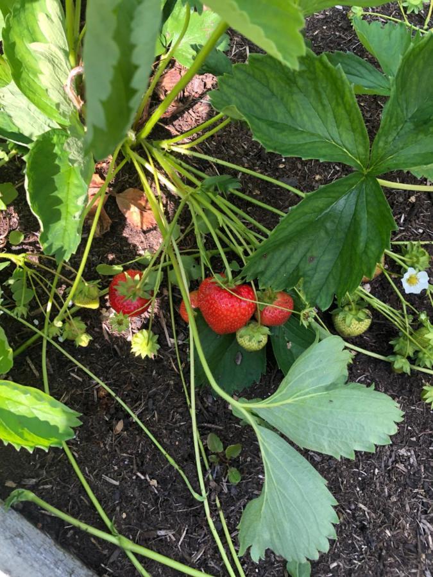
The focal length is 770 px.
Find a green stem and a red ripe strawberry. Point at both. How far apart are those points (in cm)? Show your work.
Green stem: at (92, 231), depth ≈ 43.1 cm
Red ripe strawberry: at (226, 305), depth ≈ 41.5 cm
Gap across the image ≈ 8.5 cm
Depth gap = 43.1 - 41.5 = 1.6 cm
Total distance = √(gap across the image² + depth gap²) = √(8.5² + 1.6²) = 8.6 cm
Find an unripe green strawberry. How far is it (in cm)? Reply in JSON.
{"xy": [351, 324], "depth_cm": 46.4}
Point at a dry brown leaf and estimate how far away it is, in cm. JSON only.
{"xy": [91, 213], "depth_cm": 47.5}
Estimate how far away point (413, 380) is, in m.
0.507
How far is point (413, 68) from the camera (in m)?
0.362
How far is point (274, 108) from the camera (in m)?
0.380
